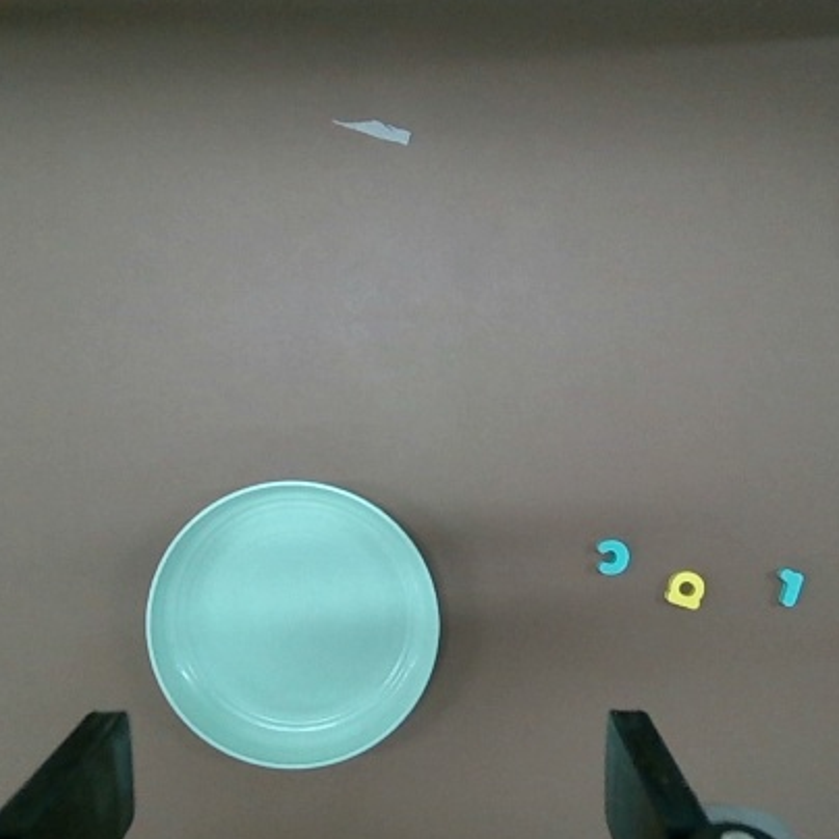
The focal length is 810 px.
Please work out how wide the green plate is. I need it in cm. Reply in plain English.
Somewhere near 19.8 cm.
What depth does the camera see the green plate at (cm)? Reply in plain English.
Its depth is about 56.4 cm.
